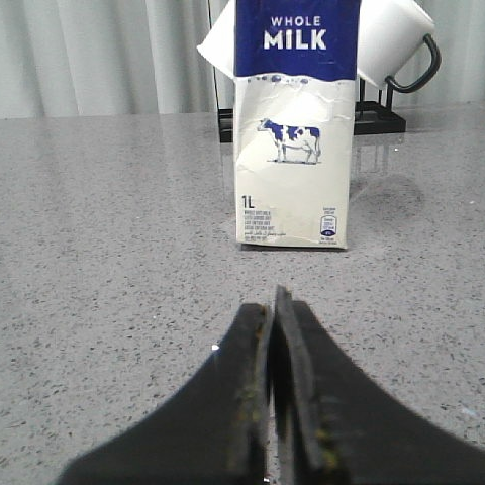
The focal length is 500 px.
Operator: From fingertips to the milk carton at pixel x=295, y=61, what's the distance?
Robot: 21 cm.
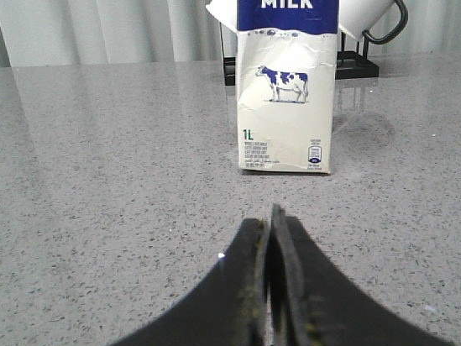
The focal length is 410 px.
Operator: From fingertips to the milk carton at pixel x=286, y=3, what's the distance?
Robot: 21 cm.
